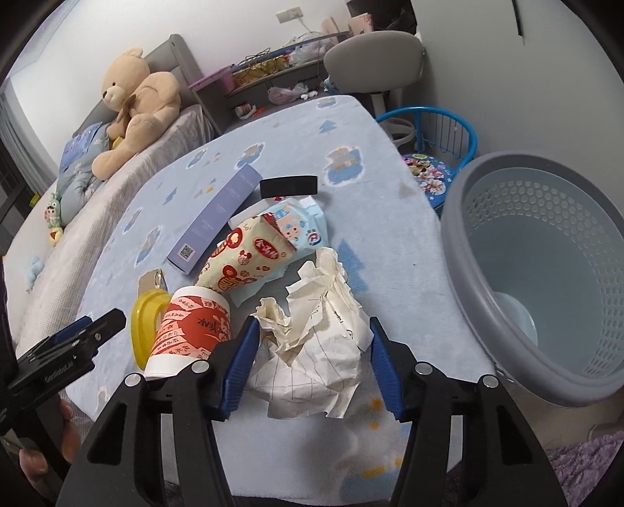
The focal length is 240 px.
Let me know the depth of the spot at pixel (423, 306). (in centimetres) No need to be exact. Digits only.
15

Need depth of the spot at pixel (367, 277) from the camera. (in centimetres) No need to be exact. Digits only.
18

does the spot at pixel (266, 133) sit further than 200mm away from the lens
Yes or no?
yes

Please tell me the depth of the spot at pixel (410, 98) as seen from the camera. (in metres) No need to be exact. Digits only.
0.88

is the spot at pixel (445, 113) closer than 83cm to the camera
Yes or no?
yes

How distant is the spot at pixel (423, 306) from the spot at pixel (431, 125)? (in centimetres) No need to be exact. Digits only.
89

